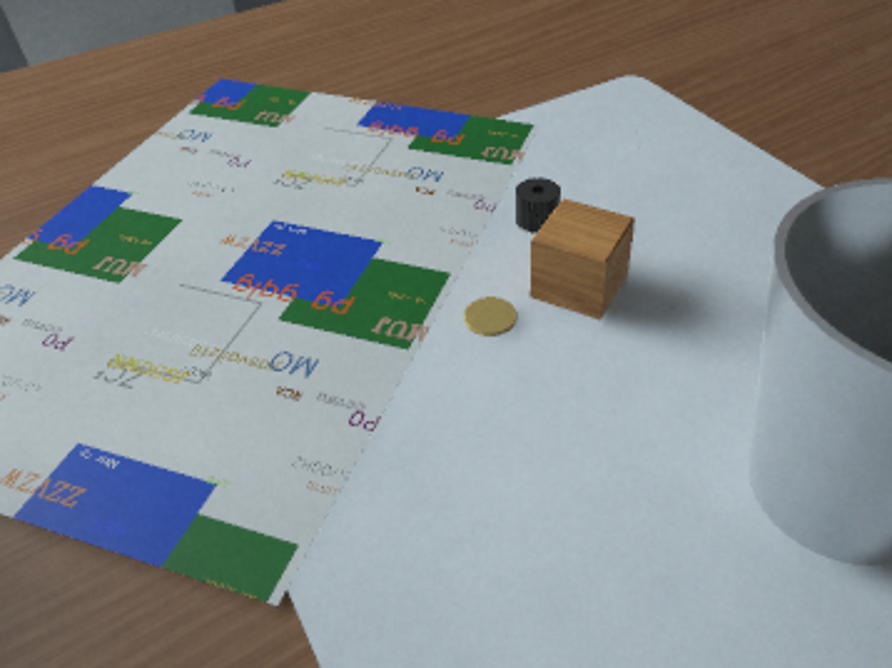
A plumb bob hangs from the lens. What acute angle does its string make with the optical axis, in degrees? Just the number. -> 45
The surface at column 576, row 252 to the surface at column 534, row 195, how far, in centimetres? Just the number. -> 6
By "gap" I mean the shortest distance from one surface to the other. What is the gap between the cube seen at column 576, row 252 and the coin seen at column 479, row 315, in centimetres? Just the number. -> 1
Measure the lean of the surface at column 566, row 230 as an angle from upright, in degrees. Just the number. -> 90
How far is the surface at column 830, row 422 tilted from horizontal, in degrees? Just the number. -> 82
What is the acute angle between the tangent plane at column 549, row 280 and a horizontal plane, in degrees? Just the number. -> 90
